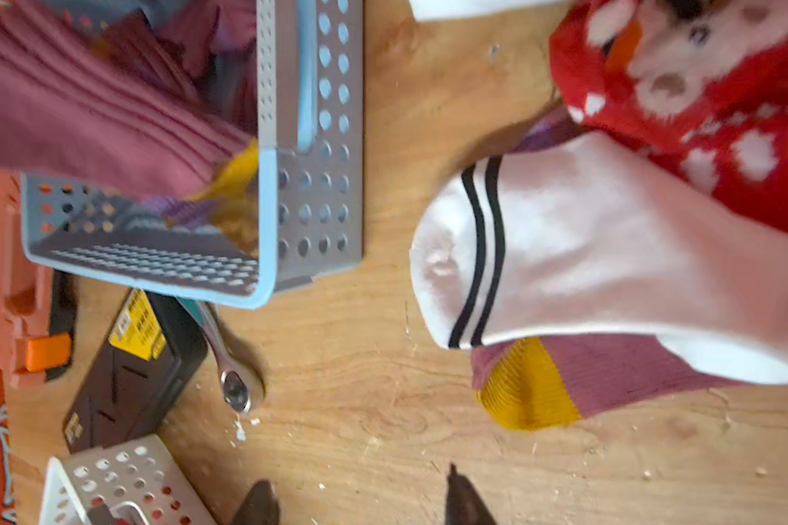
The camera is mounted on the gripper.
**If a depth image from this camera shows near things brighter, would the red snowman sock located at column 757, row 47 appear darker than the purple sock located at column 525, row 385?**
no

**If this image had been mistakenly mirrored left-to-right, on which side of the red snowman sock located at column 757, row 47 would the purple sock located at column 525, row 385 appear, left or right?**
right

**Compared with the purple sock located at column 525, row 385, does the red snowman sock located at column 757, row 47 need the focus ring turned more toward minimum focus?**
yes

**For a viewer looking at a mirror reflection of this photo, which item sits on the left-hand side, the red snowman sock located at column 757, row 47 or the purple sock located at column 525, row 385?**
the red snowman sock

